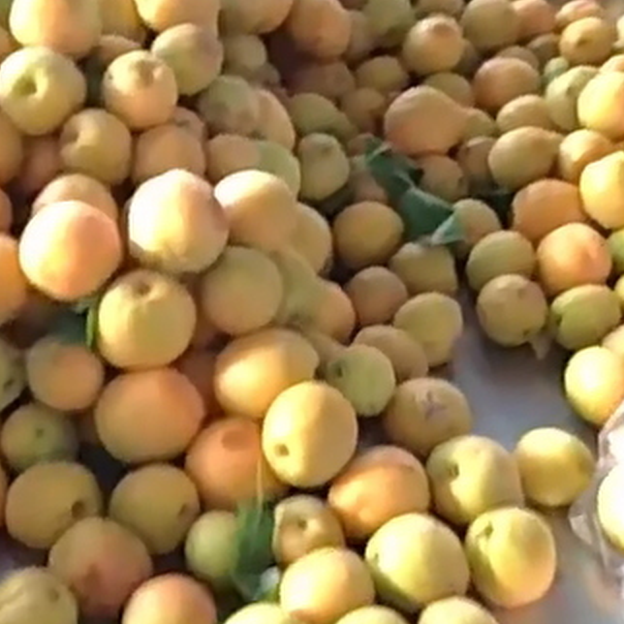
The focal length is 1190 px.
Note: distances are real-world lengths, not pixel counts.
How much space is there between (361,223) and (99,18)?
20.2cm

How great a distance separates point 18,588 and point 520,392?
1.156 ft

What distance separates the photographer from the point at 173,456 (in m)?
0.595

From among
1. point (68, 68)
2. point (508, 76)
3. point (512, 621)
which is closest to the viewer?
point (512, 621)

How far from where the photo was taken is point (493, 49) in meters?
0.963

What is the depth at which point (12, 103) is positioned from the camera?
643mm

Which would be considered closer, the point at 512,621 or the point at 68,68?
the point at 512,621

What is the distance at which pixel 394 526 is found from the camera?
558mm

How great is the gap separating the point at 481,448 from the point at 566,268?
182mm

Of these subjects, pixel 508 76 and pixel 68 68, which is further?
pixel 508 76

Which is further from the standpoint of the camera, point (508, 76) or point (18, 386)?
point (508, 76)

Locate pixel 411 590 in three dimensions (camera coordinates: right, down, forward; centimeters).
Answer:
(4.6, 12.7, 53.8)

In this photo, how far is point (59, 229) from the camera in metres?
0.582

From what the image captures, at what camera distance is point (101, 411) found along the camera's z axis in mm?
596

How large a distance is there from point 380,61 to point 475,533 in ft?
1.517

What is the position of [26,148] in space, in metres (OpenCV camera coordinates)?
(-0.157, -0.089, 0.666)

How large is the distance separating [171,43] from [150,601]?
33.0 cm

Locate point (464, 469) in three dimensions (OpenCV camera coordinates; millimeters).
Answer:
(75, 78, 582)

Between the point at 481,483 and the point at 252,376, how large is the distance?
0.412ft

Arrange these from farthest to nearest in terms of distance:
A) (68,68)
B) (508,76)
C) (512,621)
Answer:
(508,76) > (68,68) > (512,621)

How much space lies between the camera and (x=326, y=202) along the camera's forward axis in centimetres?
76.1

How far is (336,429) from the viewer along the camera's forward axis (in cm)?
57.5

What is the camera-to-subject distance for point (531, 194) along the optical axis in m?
0.773
